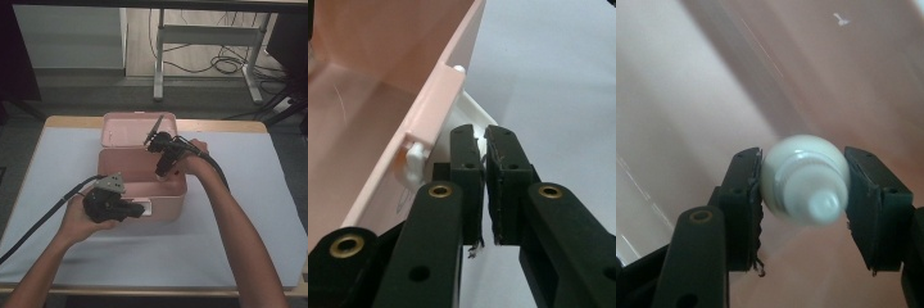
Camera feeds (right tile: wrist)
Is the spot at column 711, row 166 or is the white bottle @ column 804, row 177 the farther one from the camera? spot at column 711, row 166
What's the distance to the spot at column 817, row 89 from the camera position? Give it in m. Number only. 0.168
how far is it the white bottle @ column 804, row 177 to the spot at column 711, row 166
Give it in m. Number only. 0.109
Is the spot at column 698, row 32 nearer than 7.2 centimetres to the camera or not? No.
